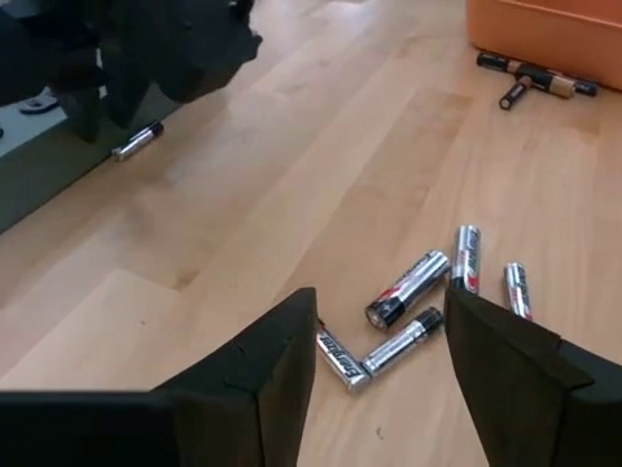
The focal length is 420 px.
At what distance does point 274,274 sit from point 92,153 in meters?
0.17

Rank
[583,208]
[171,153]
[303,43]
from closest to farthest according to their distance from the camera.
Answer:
[583,208], [171,153], [303,43]

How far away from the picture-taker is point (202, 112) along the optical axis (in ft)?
1.18

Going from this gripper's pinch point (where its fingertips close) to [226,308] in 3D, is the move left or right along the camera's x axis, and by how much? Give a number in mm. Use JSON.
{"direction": "left", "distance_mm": 61}

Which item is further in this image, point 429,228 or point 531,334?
point 429,228

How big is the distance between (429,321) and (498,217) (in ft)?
0.30

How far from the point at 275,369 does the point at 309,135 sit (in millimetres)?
271

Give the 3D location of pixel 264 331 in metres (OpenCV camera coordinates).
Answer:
(-0.009, 0.019, 0.080)

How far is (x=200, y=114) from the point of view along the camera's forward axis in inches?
14.01

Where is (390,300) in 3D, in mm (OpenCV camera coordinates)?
(38, 31, 195)

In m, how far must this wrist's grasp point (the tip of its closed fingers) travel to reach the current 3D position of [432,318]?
0.09

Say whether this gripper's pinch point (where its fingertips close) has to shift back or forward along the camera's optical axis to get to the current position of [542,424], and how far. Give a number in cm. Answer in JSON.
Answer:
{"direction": "back", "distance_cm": 4.7}

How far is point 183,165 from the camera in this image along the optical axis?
0.31 metres

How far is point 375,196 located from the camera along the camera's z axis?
26.6cm

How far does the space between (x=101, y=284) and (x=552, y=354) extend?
0.744 ft

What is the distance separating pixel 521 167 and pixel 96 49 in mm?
263

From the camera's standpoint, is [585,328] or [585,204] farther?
[585,204]

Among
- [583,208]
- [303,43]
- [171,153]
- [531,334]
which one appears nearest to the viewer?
[531,334]

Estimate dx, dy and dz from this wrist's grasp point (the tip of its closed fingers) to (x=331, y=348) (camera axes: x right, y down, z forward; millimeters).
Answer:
(-10, 30, 77)

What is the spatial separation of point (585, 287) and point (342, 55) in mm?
317

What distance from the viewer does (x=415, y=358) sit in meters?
0.19

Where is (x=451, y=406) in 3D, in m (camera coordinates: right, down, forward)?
(0.058, 0.072, 0.169)

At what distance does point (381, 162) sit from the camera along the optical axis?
290mm

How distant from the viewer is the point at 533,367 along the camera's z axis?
6.4 cm

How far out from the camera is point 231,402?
0.177 ft

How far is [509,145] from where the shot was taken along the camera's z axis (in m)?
0.29

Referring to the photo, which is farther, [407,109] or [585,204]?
[407,109]
